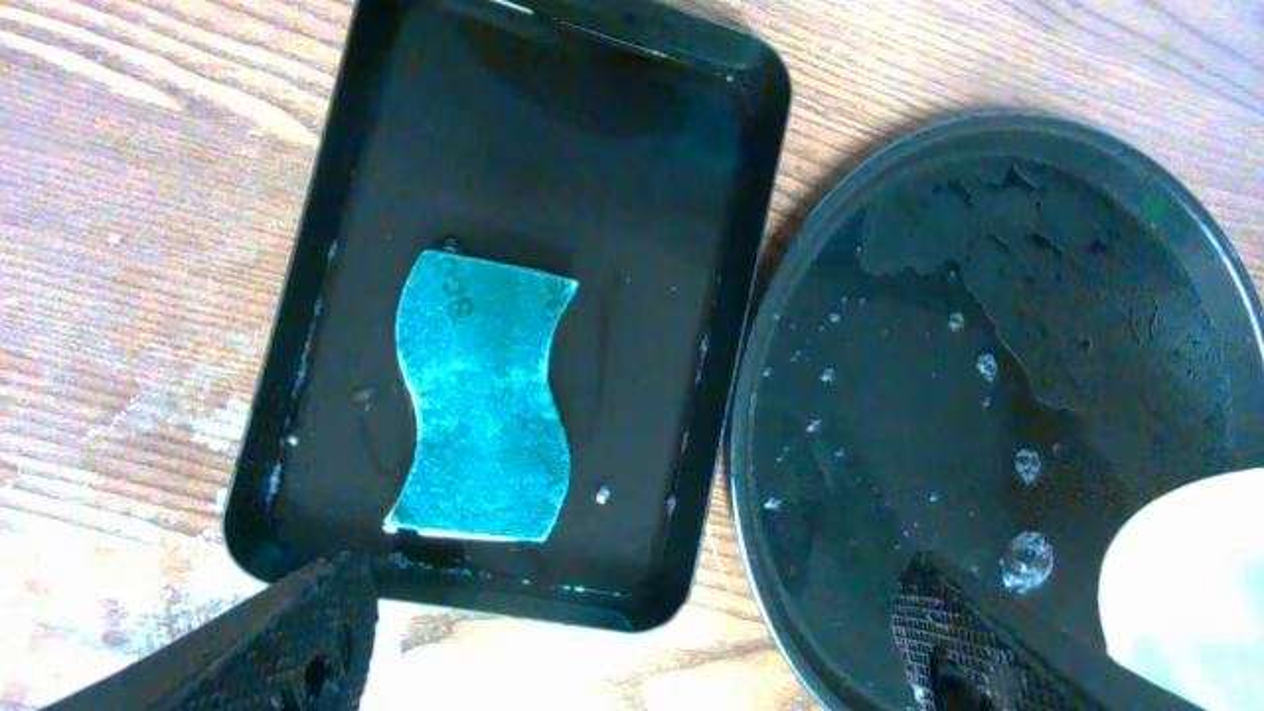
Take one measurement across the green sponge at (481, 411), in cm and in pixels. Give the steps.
True size ≈ 12.0 cm
Edge pixels: (476, 538), (488, 262)
Size in the image = √((488 - 476)² + (538 - 262)²) = 276 px
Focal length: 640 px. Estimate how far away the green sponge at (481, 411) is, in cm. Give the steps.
Distance from the camera = focal length × true size / size in the image = 640 × 12.0 / 276 = 27.8 cm
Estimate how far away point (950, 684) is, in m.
0.08
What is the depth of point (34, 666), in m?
0.26
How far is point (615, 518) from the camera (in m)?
0.31
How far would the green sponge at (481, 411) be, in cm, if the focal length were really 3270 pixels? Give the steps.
Distance from the camera = focal length × true size / size in the image = 3270 × 12.0 / 276 = 142.2 cm
